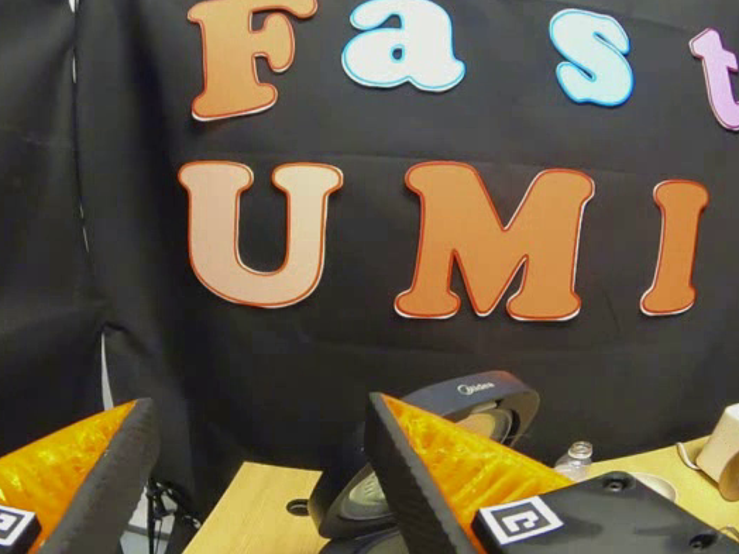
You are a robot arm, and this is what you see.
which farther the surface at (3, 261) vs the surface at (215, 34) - The surface at (215, 34).
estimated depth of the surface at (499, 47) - 732 mm.
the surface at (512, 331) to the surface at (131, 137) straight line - 874 mm.
